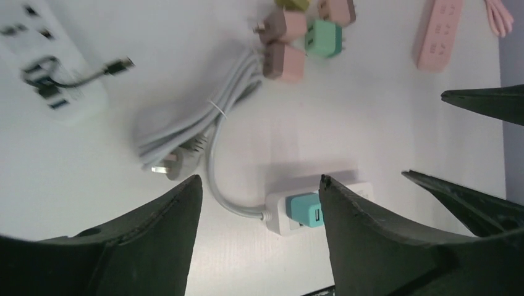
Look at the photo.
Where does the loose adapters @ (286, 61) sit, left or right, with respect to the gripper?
right

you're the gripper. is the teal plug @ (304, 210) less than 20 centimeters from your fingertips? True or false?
true

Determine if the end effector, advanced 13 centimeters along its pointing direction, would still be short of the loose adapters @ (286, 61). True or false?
true

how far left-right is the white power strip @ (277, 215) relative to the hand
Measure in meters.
right: 0.018 meters

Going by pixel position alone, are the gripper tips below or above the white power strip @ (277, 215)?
above

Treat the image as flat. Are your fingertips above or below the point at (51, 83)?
below

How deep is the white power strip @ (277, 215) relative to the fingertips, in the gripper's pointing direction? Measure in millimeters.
58 millimeters

